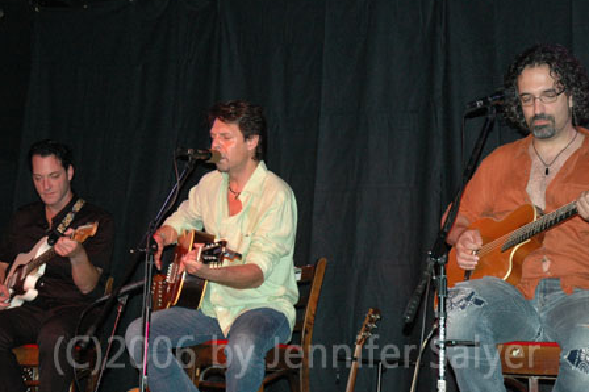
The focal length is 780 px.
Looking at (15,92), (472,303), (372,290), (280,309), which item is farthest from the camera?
(15,92)

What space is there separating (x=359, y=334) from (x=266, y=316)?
0.89 metres

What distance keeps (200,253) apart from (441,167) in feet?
5.50

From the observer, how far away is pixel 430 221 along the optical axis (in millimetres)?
4651

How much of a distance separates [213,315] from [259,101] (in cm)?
187

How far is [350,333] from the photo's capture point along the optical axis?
4.78 metres

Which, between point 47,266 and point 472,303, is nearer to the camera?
point 472,303

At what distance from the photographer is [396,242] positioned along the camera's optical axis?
4773mm

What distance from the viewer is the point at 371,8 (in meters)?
5.13

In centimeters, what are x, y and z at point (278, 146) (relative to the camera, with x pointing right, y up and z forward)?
(-11, 34, 530)

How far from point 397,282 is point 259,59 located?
6.23 feet

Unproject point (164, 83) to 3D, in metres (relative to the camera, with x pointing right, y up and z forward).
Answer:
(-0.97, 0.84, 5.86)

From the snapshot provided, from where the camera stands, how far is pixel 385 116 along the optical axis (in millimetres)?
4943

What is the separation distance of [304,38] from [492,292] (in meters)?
2.68

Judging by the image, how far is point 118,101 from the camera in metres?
6.04

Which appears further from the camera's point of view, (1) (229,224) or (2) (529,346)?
(1) (229,224)

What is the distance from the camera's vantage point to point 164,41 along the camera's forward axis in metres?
5.92

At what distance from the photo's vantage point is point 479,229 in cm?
361

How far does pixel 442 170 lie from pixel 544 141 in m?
1.09

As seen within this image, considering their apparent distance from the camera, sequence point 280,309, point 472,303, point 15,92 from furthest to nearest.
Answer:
point 15,92, point 280,309, point 472,303

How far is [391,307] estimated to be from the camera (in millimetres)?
4710

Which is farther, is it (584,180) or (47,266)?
(47,266)

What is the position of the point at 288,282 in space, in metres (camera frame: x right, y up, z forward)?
(-0.03, -0.45, 4.08)
